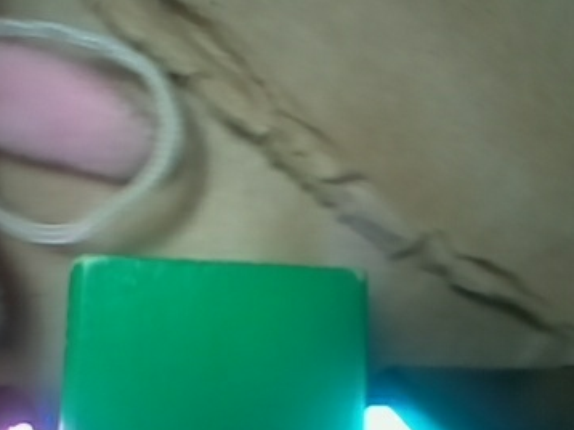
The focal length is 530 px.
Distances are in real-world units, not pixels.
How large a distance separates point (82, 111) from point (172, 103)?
0.039 ft

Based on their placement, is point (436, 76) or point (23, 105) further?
point (436, 76)

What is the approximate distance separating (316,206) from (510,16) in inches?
1.71

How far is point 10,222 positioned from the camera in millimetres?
65

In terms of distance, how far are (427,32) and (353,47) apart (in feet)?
0.04

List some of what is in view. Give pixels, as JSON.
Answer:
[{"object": "thin pale ring", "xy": [164, 101]}]

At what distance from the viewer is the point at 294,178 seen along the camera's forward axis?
0.08 m

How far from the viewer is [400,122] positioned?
8.2 cm

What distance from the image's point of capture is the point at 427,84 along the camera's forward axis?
0.274 ft

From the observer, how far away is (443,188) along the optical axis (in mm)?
82

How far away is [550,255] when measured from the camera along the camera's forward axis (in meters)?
0.08

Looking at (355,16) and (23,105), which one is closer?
(23,105)

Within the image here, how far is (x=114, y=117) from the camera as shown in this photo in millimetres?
64

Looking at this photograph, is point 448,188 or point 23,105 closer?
point 23,105

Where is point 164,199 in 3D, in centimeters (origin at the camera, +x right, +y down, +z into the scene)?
(-1.7, -0.2, 7.2)

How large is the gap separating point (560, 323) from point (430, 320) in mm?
20

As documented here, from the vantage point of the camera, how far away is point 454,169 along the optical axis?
8.3 cm

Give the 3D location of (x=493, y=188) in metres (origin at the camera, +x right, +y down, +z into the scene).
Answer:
(0.030, -0.004, 0.083)
